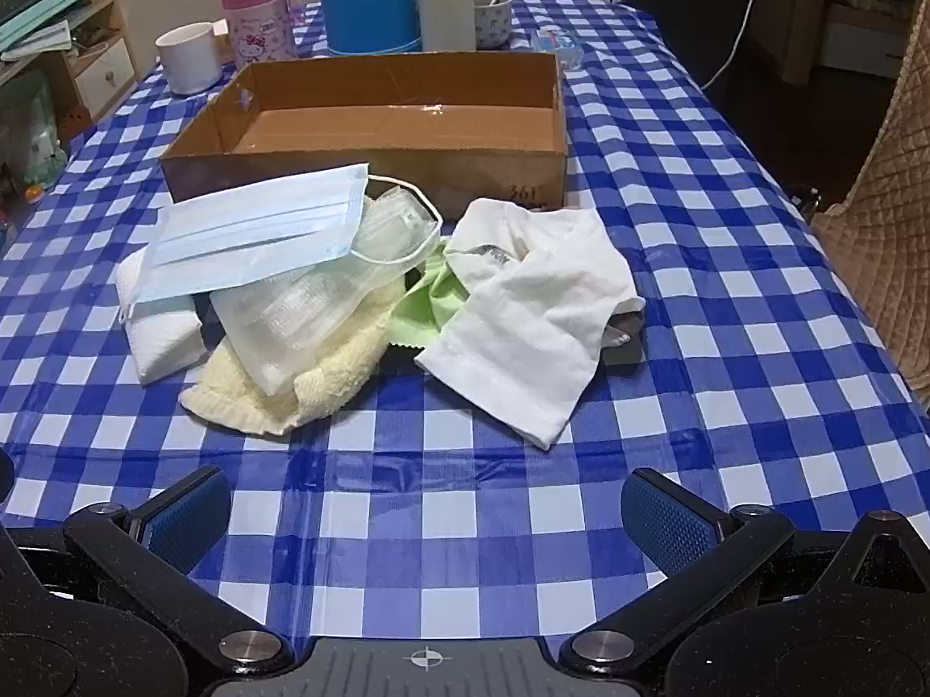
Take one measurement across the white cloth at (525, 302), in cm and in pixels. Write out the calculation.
Physical span ≈ 11.1 cm
Edges: (445, 250), (599, 350)
Span in pixels = √((599 - 445)² + (350 - 250)²) = 184 px
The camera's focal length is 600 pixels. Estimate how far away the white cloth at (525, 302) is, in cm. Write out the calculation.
Depth = focal length · physical span / span in pixels = 600 · 11.1 / 184 = 36.2 cm
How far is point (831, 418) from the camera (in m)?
0.314
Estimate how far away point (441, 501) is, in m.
0.307
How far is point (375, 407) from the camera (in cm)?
35.4
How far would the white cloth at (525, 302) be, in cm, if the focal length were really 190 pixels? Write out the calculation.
Depth = focal length · physical span / span in pixels = 190 · 11.1 / 184 = 11.5 cm
